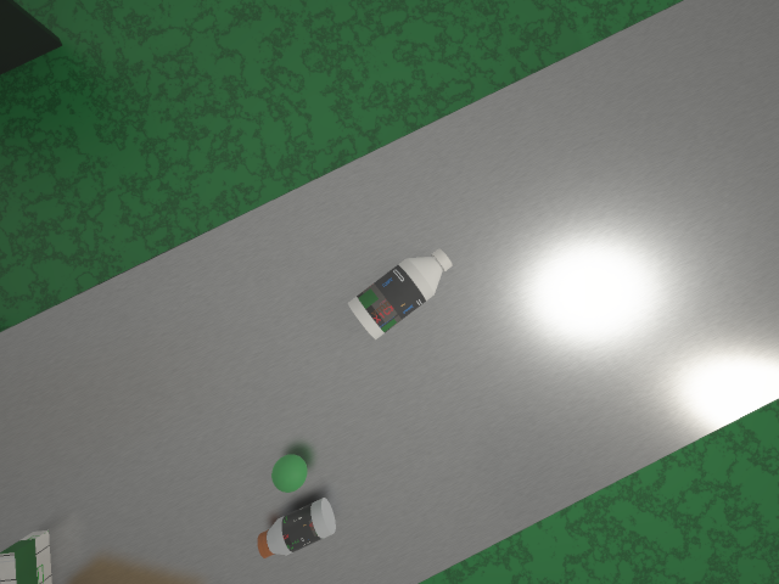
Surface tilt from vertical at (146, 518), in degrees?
90°.
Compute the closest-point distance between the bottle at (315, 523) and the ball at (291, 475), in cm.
2.7 centimeters.
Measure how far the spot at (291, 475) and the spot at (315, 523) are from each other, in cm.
6.9 centimeters.
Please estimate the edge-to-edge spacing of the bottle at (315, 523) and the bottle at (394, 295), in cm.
22.7 centimeters.
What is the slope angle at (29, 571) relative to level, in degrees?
90°.
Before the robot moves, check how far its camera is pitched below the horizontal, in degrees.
88°.
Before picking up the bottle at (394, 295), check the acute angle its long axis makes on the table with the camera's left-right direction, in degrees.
37°.
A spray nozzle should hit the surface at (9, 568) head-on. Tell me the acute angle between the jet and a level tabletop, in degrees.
89°.
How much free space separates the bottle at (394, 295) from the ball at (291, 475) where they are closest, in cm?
19.0 centimeters.
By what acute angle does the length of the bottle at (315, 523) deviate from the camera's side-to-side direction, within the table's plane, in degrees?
24°.
